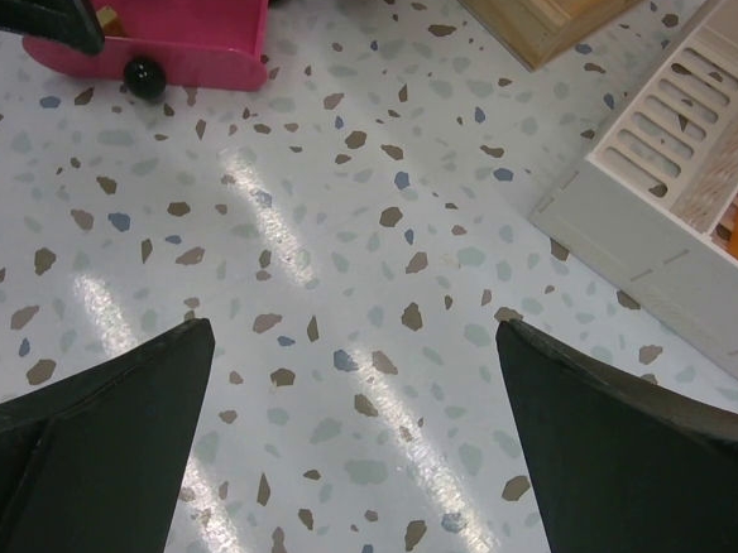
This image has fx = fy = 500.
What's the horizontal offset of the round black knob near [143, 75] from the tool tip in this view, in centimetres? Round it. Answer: Left: 16 centimetres.
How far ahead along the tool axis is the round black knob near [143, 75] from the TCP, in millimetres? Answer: 258 millimetres.
